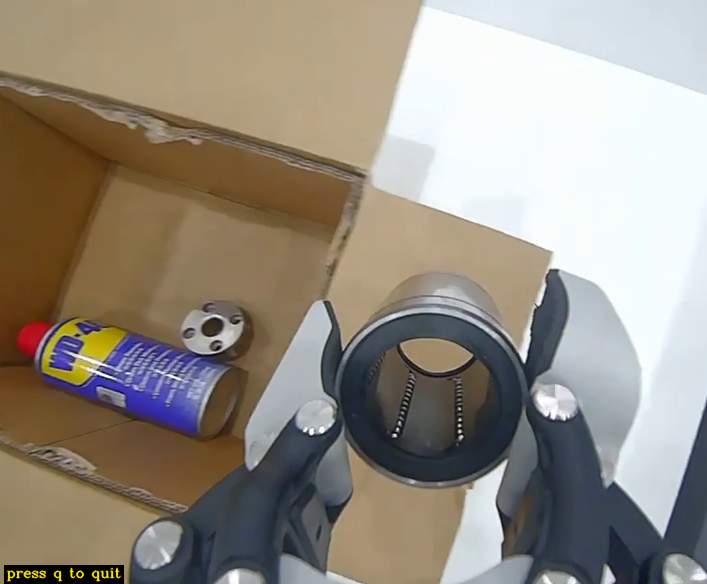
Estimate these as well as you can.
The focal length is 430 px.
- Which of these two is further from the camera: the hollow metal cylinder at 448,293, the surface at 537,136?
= surface at 537,136
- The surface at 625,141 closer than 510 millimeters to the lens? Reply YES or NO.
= YES.
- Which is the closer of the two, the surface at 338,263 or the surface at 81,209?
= surface at 338,263
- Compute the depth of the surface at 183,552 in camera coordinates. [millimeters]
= 77
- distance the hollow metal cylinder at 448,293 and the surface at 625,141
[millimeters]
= 411
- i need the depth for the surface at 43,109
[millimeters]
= 355
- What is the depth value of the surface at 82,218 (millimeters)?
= 463
